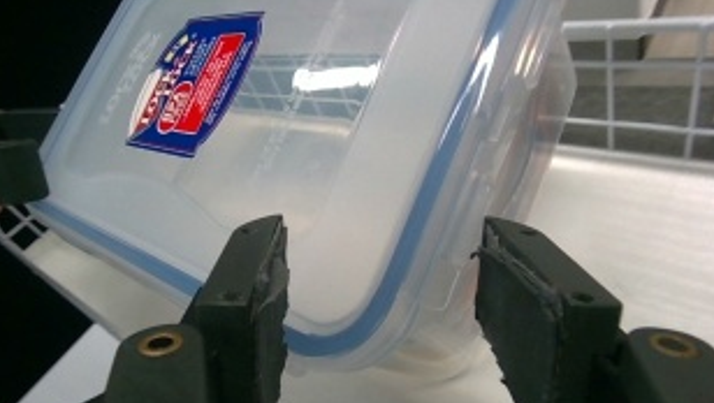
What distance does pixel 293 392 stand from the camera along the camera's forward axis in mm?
381

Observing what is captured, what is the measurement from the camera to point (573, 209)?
0.596 feet

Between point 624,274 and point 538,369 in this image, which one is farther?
point 624,274

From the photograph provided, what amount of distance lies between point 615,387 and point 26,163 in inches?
7.94

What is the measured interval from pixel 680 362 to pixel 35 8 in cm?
124.0

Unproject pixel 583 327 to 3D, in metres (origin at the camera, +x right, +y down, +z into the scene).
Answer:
(0.031, 0.018, 0.070)

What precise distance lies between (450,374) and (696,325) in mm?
227

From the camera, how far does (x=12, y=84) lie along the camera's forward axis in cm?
98.7

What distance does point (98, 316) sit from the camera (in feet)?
0.74

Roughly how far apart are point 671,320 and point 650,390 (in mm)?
100

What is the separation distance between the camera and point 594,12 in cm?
151.7

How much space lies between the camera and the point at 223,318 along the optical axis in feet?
0.22

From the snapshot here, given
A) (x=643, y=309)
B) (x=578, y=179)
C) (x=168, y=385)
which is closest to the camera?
(x=168, y=385)

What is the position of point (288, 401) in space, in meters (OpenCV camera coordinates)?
(-0.053, 0.154, 0.377)

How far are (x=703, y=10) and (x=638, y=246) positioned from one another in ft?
5.91

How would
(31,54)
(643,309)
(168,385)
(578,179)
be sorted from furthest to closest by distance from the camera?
1. (31,54)
2. (578,179)
3. (643,309)
4. (168,385)

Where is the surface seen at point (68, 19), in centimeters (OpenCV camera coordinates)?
(-61.0, -38.4, 105.9)

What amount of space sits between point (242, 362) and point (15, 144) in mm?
162

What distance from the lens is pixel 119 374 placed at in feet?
0.19

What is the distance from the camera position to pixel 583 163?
0.639ft

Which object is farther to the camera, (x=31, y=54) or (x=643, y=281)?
(x=31, y=54)

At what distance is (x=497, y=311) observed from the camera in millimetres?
91

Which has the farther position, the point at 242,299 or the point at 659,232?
the point at 659,232
